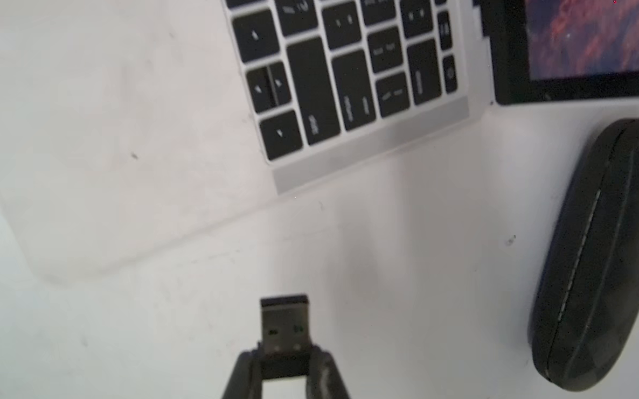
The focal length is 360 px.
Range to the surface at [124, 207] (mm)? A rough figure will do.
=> It's about 135 mm away.
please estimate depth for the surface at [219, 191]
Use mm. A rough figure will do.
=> Its depth is about 149 mm.
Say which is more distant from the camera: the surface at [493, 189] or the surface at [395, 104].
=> The farther one is the surface at [493, 189].
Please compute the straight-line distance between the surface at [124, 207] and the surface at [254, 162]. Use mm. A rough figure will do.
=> It's about 54 mm.
